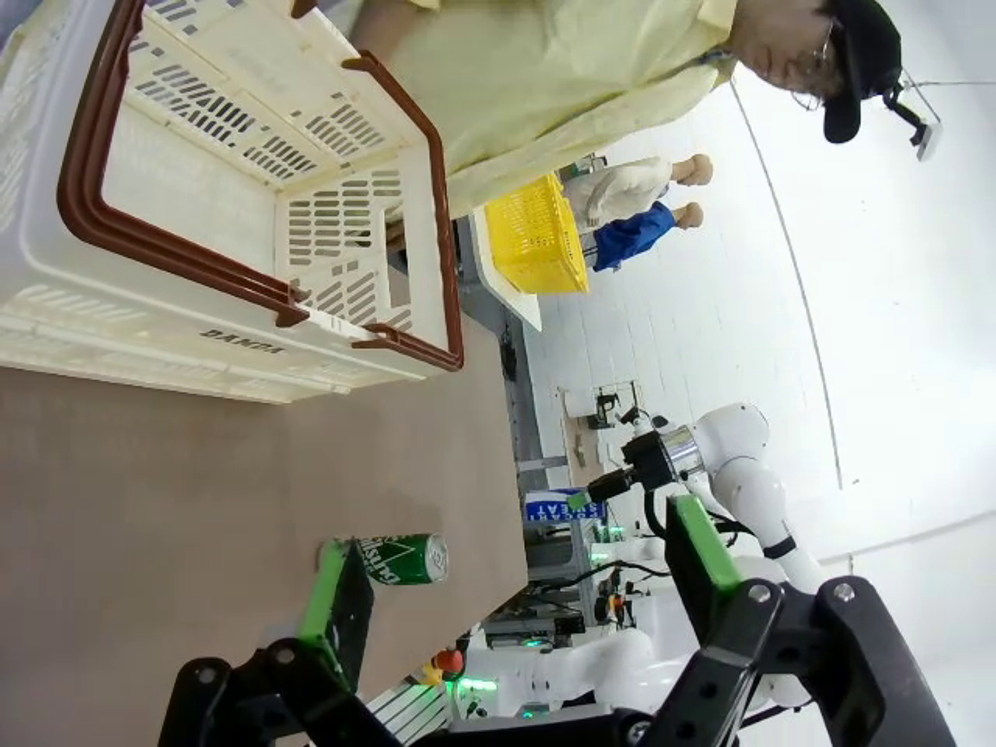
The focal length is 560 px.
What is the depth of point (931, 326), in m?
3.527
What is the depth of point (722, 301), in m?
4.229
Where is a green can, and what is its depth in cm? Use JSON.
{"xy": [389, 561], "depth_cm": 53.9}
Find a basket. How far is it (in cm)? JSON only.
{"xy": [235, 203], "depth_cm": 51.8}
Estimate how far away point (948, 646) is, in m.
3.144
